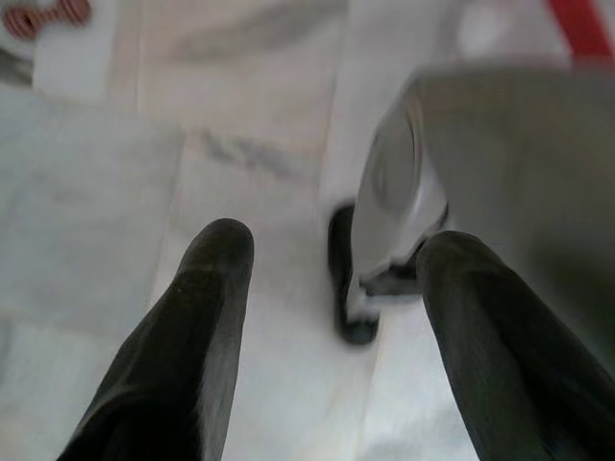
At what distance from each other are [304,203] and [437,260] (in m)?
0.457

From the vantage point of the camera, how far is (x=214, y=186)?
21.60 inches

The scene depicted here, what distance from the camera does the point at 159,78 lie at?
0.548 metres

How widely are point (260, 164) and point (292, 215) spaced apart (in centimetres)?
8.4

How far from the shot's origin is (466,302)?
0.075 metres

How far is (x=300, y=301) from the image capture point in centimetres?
54.2

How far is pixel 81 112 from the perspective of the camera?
55.0 cm

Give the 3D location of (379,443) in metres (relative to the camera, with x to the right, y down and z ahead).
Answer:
(0.093, 0.294, 0.541)

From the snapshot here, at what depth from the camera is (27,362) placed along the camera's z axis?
1.794 feet

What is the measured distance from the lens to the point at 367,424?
54.1cm

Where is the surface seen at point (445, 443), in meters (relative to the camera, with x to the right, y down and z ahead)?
(0.183, 0.290, 0.534)

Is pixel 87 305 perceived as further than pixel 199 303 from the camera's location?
Yes

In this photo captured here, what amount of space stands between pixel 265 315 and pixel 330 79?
34.4 cm

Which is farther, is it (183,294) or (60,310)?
(60,310)

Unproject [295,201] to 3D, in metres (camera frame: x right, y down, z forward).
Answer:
(-0.023, -0.043, 0.544)

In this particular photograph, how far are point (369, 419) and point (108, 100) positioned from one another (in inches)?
22.84

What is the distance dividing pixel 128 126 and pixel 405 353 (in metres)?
0.502

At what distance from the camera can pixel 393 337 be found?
0.535 metres

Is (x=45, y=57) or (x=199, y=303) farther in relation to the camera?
(x=45, y=57)

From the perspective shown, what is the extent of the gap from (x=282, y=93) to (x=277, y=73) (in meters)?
0.030

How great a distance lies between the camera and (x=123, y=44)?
54.8 centimetres
